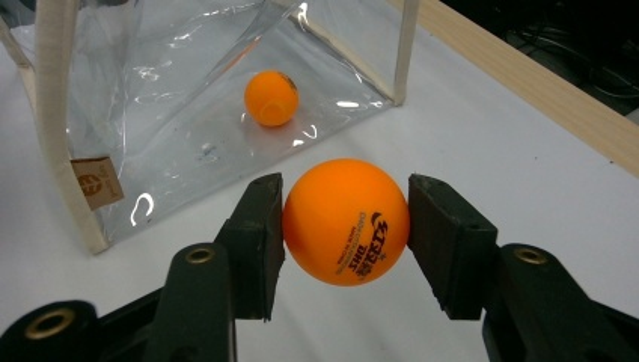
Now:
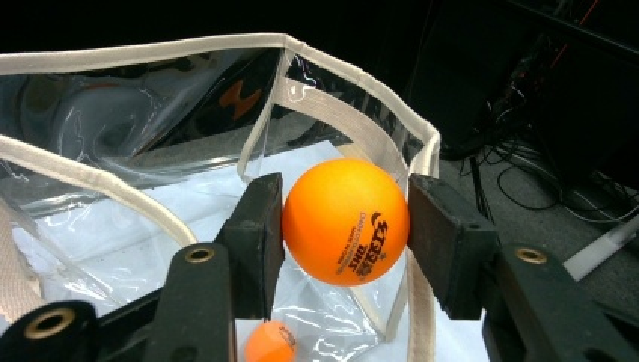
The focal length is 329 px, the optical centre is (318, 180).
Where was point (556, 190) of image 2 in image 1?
[586, 69]
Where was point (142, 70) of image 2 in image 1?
out of view
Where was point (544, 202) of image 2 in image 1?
[571, 83]
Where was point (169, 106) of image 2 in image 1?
out of view
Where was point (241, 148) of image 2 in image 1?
out of view
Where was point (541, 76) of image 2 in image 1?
out of view
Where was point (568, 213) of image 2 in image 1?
[598, 92]
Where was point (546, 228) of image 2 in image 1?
hidden
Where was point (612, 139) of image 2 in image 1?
out of view
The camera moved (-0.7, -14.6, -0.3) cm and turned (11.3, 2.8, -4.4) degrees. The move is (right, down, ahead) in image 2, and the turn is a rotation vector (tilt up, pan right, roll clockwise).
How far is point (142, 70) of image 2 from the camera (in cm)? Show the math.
Match in image 1: out of view, so can't triangulate
Estimated depth ≈ 21.5 cm
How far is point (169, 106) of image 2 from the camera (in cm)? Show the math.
Match in image 1: out of view, so can't triangulate
Estimated depth ≈ 24.7 cm
